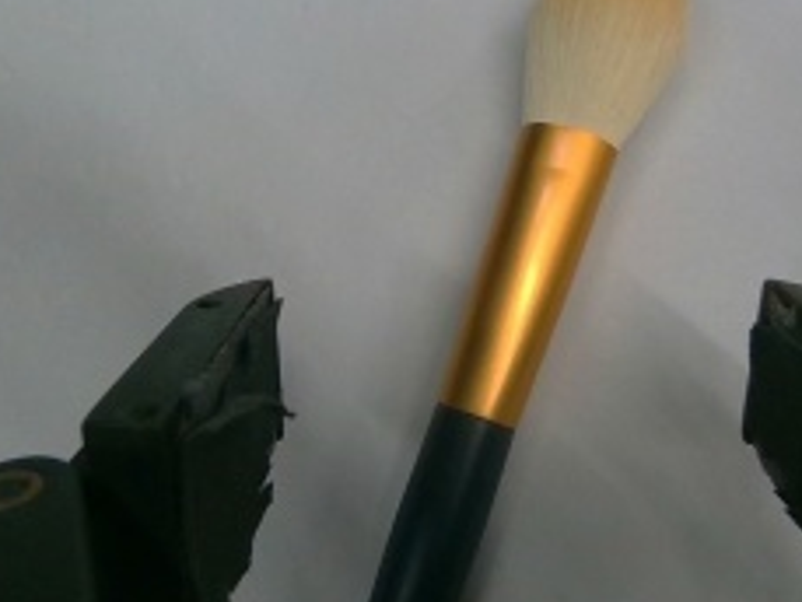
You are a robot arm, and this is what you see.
Query: Pushing it toward the image centre, which direction does the gold ferrule go: left or right?
Result: left
Query: One statement says the gold ferrule is right of the image centre; another says it is left. Which should be rejected, the second or the first?
Result: the second
